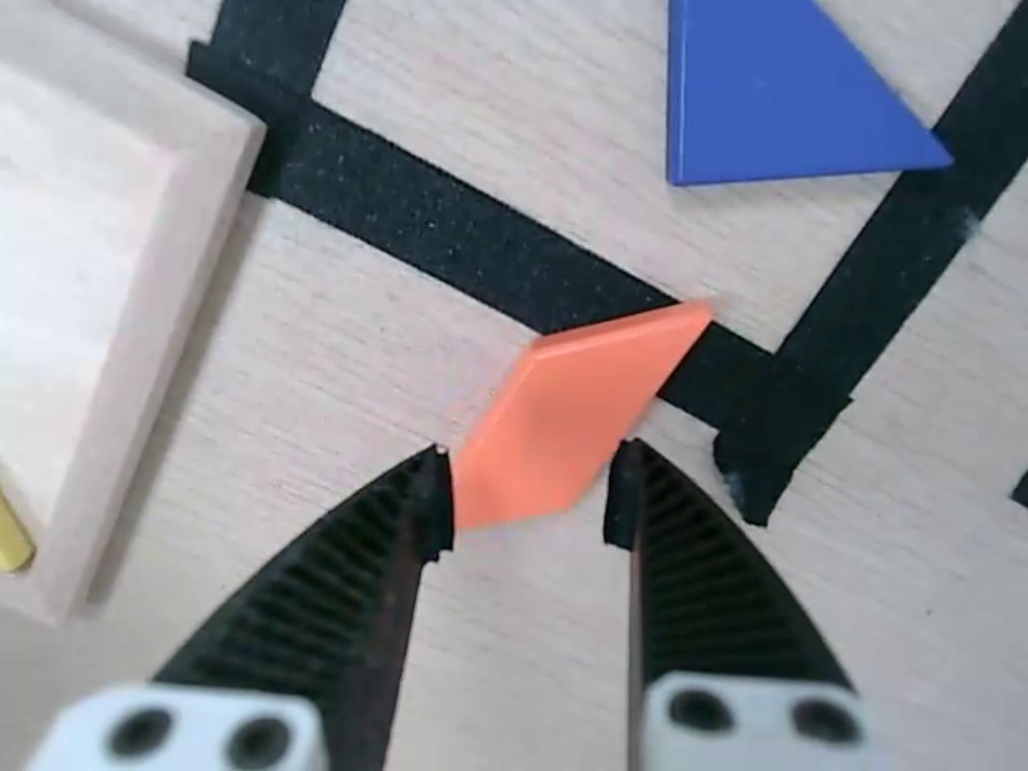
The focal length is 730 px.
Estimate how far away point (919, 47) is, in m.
0.125
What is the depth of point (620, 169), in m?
0.132
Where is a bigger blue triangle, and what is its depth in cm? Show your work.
Position in the image: (773, 79)
Edges: (667, 93), (897, 93)
Span in the image = 897 - 667 = 230 px
True span ≈ 3.7 cm
Distance from the camera = focal length * true span / span in the image = 730 * 3.7 / 230 = 11.7 cm
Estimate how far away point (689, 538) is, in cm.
10.5
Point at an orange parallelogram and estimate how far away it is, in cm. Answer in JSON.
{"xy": [571, 412], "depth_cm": 14.3}
